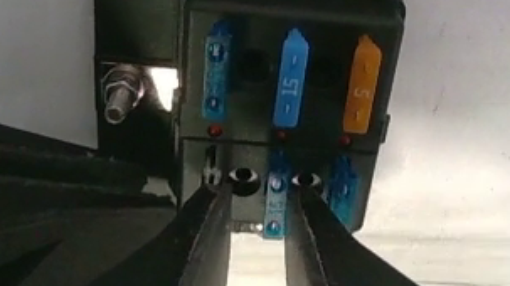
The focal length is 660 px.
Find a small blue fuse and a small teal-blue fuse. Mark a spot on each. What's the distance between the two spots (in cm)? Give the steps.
Small blue fuse: pixel (217, 47), depth ≈ 13.4 cm
Small teal-blue fuse: pixel (295, 47), depth ≈ 13.4 cm
Gap in the image plane ≈ 1.6 cm
Depth gap = 13.4 - 13.4 = 0.0 cm
Distance = √(gap in the image plane² + depth gap²) = √(1.6² + 0.0²) = 1.6 cm
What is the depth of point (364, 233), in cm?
19.0
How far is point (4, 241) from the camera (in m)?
0.113
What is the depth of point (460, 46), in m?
0.160
